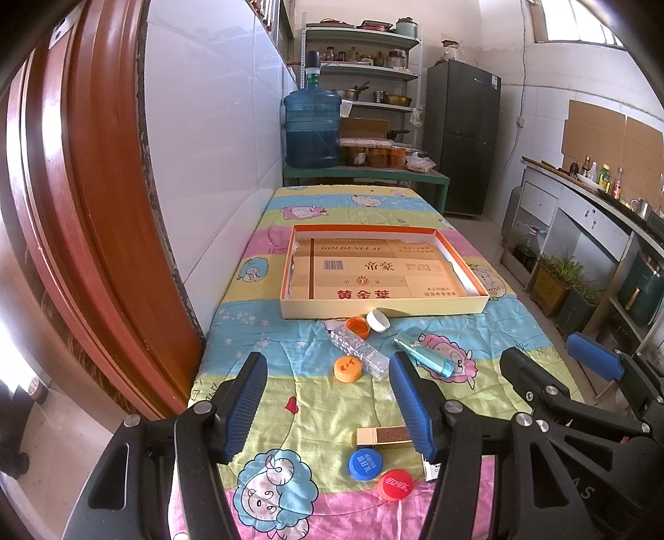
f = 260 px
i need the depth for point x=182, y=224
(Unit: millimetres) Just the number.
254

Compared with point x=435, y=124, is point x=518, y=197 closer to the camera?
Yes.

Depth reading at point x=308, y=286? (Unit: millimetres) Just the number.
383

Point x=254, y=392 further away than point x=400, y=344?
No.

